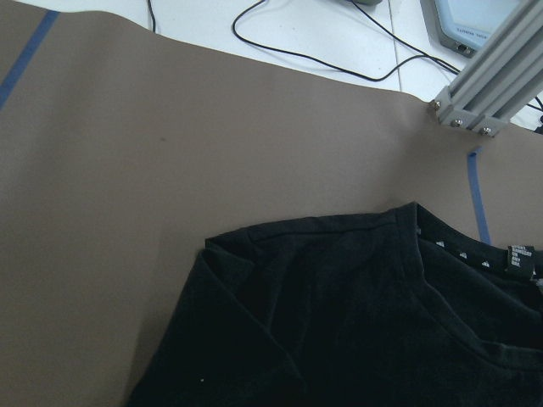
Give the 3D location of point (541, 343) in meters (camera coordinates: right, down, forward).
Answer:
(0.203, 0.104, 0.294)

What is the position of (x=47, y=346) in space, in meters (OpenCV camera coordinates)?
(-0.124, 0.078, 0.217)

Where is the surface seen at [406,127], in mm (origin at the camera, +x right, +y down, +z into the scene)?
(129, -75, 378)

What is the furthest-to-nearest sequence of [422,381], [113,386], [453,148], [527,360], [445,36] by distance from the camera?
[445,36]
[453,148]
[527,360]
[422,381]
[113,386]

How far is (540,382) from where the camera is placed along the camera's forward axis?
0.903 ft

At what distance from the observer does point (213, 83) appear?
346 millimetres

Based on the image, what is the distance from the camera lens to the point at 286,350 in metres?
0.241

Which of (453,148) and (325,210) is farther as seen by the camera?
(453,148)

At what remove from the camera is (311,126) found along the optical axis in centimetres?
34.9

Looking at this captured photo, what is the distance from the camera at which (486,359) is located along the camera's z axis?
0.275 m

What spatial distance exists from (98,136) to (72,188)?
0.156 ft

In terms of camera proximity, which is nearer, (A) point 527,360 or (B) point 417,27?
(A) point 527,360

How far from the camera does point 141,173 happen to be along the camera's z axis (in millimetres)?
285

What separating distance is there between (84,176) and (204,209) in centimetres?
8.5

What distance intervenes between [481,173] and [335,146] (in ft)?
0.480

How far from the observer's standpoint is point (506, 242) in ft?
1.114

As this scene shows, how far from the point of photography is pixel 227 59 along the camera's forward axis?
14.39 inches

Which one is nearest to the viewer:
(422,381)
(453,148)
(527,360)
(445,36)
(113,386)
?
(113,386)

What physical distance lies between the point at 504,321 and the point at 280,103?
25.3cm

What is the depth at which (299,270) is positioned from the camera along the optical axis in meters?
0.267

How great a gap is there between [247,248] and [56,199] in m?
0.130

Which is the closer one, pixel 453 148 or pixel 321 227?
pixel 321 227

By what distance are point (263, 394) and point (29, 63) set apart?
0.984 ft
